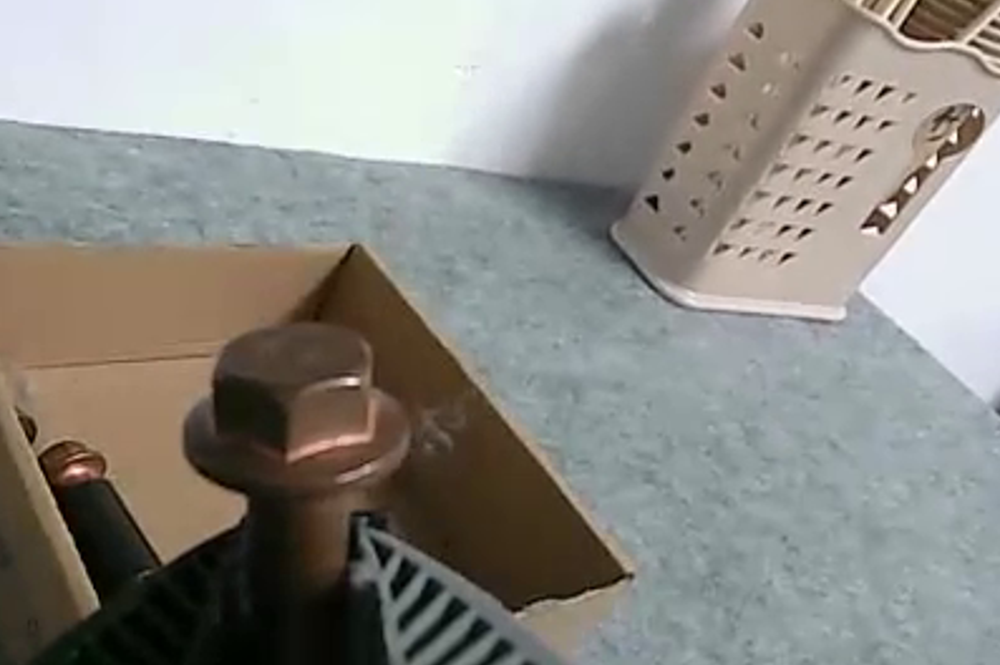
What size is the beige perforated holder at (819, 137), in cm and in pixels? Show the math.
Real span ~ 15.8 cm
Edge pixels: (728, 309), (893, 32)
Span in the image = sqrt((893 - 728)**2 + (309 - 32)**2) = 322 px
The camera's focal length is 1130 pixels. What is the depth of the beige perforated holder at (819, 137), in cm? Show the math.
Depth = focal length * real span / span in the image = 1130 * 15.8 / 322 = 55.4 cm
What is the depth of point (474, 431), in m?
0.355
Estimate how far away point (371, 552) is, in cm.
12.0
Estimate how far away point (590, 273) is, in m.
0.585
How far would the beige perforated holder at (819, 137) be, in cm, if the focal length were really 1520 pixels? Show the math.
Depth = focal length * real span / span in the image = 1520 * 15.8 / 322 = 74.6 cm
